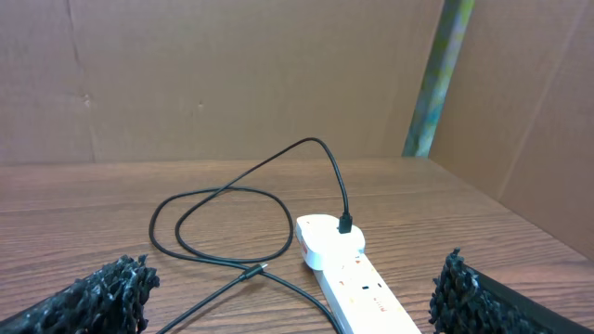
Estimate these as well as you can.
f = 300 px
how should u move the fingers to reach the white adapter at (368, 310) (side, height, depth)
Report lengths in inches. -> The arm brings its fingertips to the white adapter by translating the gripper 2.7 inches right, 6.6 inches down and 5.0 inches forward.
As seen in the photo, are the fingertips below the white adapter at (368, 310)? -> No.
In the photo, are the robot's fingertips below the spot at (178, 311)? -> No.
